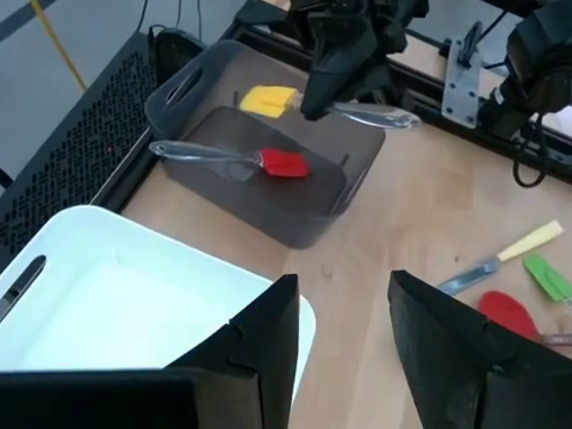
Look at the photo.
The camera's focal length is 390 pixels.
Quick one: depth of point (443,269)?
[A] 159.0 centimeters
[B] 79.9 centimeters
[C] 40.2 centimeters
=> [C]
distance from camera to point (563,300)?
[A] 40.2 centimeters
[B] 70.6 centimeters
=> [A]
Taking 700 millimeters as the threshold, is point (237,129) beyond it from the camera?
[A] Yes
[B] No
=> [B]
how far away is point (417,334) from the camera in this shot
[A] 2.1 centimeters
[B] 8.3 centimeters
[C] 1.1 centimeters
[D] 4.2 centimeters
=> [B]
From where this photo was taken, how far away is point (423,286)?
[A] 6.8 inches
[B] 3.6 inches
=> [B]
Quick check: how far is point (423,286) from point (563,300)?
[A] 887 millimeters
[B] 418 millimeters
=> [B]
